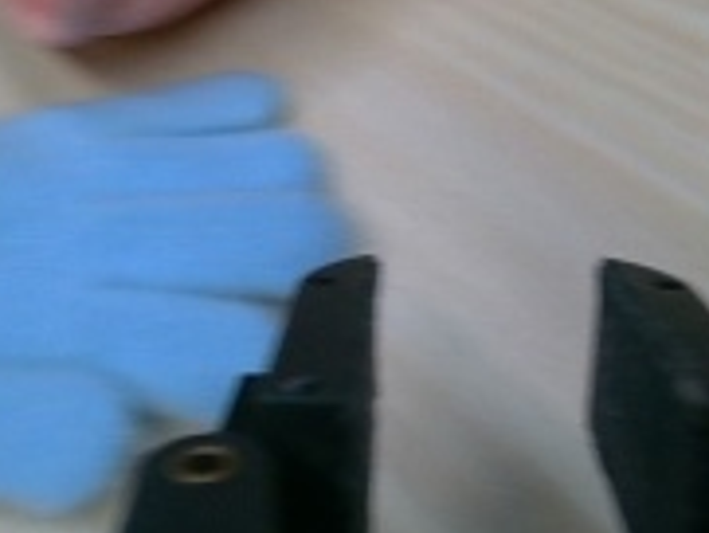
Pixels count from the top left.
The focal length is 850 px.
point [656, 154] depth from viewpoint: 15 centimetres.
point [150, 64] distance to camera: 18 centimetres.
measured distance point [315, 107] to point [656, 154]: 7 centimetres.
lens-to-point [487, 440] distance: 13 centimetres.
range to point [699, 268]: 14 centimetres.
closer: point [225, 491] or point [315, 107]: Point [225, 491].
